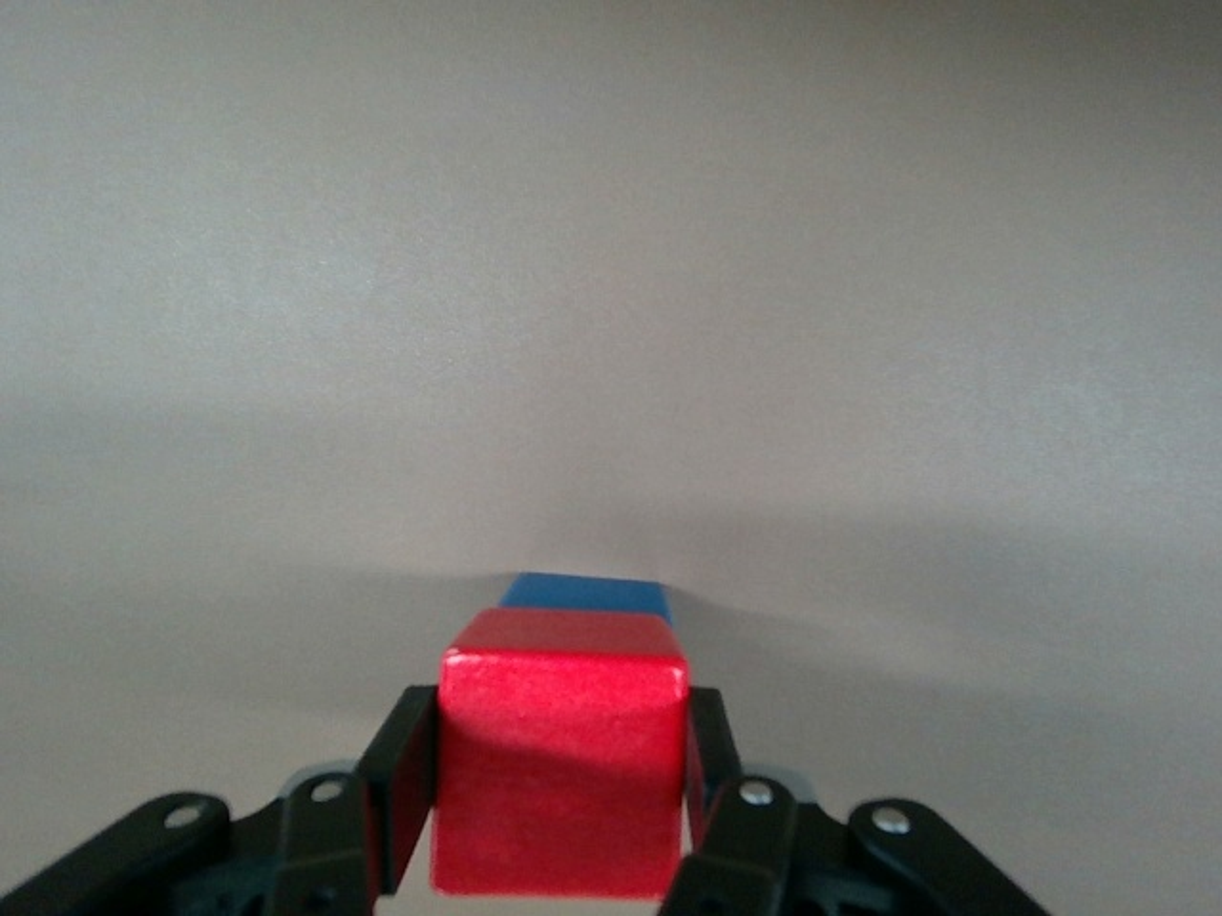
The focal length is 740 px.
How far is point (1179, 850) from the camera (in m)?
0.241
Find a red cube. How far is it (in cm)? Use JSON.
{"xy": [564, 773], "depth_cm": 14.6}
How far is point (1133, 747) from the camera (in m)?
0.239
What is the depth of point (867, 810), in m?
0.110
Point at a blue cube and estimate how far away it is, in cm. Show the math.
Position in the image: (590, 594)
Endpoints: (510, 586), (666, 605)
Apparent span = sqrt((666 - 510)^2 + (605 - 586)^2) = 157 px
Real span: about 4.8 cm
Distance = focal length * real span / apparent span = 740 * 4.8 / 157 = 22.6 cm
